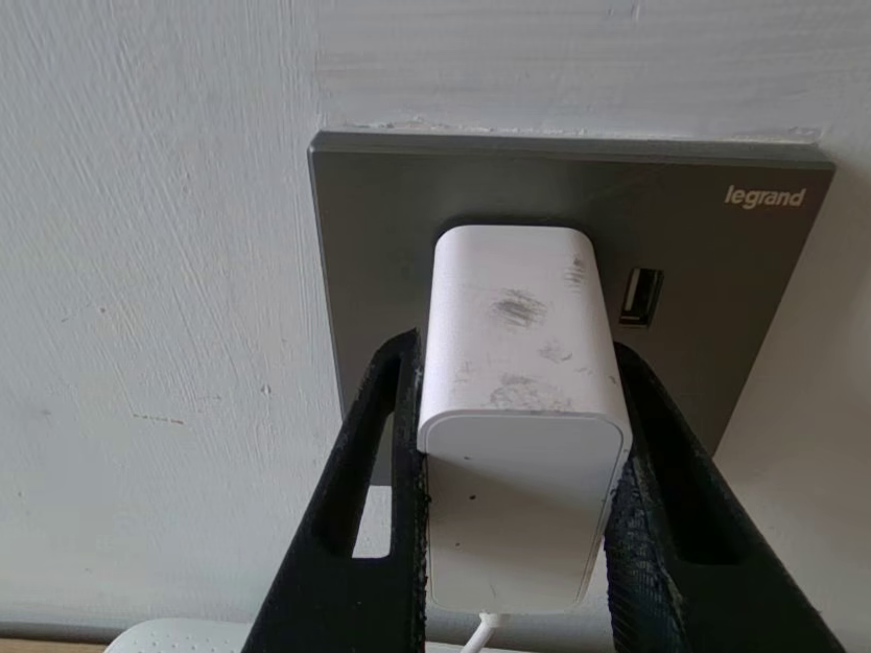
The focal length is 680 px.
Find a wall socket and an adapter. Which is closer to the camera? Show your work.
Wall socket: at (719, 262), depth ≈ 12.0 cm
Adapter: at (515, 355), depth ≈ 9.8 cm
Comparison: 9.8 < 12.0
Answer: adapter
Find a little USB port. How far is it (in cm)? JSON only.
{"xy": [642, 298], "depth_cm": 12.6}
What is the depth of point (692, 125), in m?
0.112
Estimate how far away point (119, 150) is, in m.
0.122
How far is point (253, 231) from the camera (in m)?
0.131
